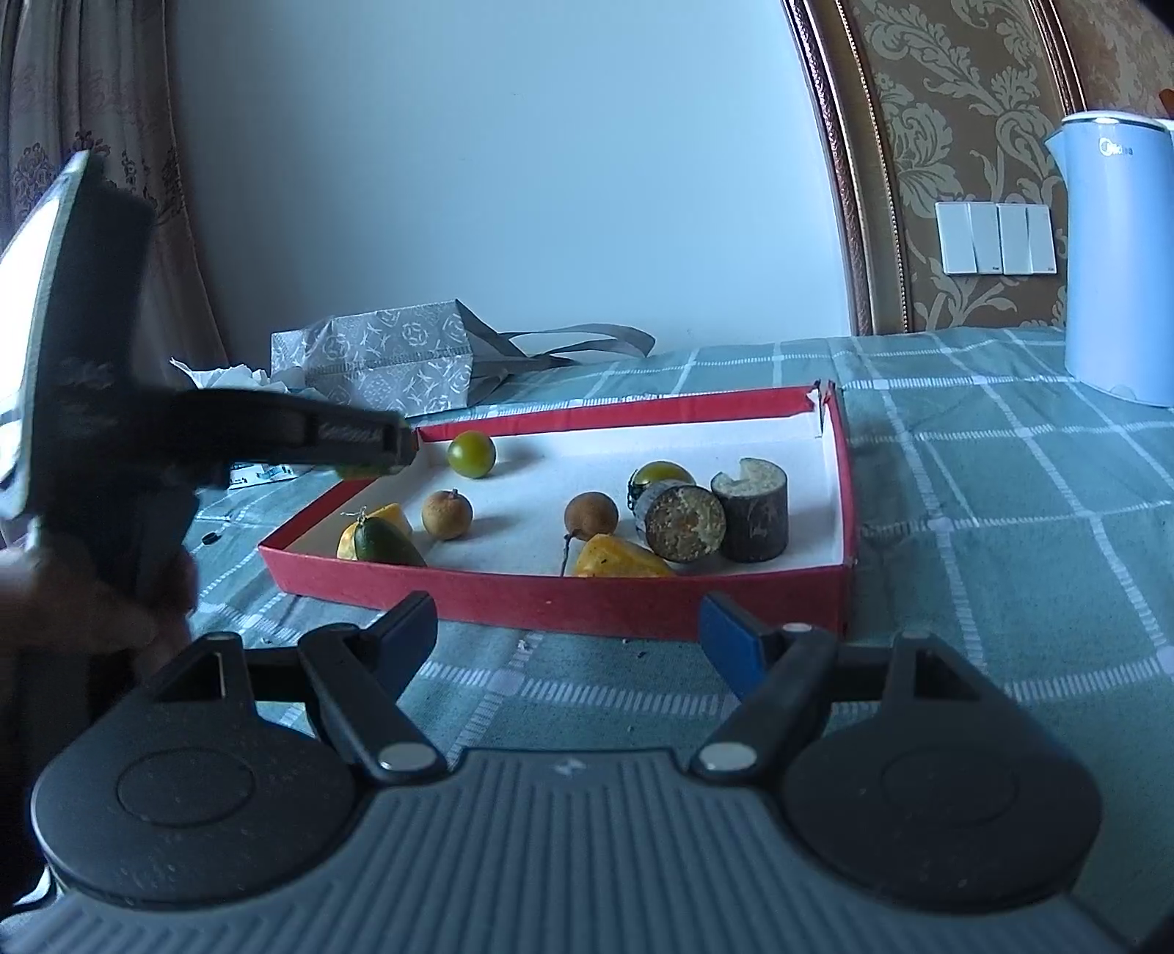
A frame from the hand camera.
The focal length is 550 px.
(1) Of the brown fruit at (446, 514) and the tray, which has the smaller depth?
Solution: The tray.
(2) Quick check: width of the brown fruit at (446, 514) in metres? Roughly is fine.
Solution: 0.03 m.
